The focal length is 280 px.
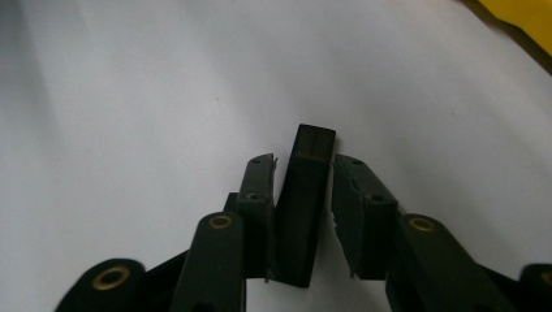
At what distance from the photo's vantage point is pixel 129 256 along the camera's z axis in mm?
114

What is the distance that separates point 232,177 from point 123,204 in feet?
0.160

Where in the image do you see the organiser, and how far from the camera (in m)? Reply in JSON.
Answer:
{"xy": [527, 16], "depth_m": 0.120}

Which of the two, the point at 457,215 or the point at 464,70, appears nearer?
the point at 457,215

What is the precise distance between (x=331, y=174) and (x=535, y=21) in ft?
0.367

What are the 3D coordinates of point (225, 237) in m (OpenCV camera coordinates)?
(-0.011, 0.018, 0.062)

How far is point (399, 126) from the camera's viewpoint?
0.407 feet

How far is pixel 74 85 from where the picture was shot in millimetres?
144

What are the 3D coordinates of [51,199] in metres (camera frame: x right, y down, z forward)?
(-0.100, 0.020, 0.125)

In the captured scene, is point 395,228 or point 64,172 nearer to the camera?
point 395,228

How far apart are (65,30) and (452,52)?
204 mm

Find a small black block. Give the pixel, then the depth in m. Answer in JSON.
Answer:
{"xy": [306, 208], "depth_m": 0.089}

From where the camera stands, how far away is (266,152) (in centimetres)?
12.5

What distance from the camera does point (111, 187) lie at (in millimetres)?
125

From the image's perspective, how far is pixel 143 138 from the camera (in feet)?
0.431

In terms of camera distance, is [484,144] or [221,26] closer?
[484,144]

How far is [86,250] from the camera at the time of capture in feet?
0.382

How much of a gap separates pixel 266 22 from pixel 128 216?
11.5 cm

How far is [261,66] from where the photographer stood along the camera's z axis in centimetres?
13.9
